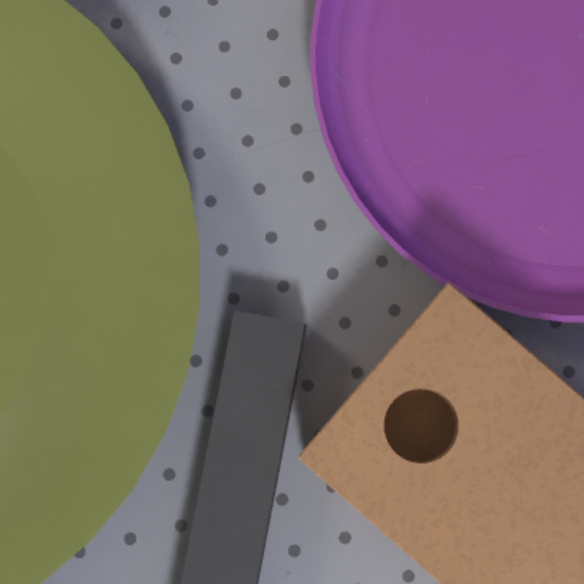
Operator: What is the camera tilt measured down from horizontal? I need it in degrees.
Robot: 83°
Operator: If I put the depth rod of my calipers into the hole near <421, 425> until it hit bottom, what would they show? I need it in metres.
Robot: 0.02 metres
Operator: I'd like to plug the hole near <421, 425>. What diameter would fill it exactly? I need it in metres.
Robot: 0.02 metres
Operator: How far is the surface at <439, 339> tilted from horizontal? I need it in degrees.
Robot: 0°
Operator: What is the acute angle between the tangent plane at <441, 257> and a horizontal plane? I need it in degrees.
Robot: 23°
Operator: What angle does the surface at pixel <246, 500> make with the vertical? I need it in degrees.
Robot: 90°
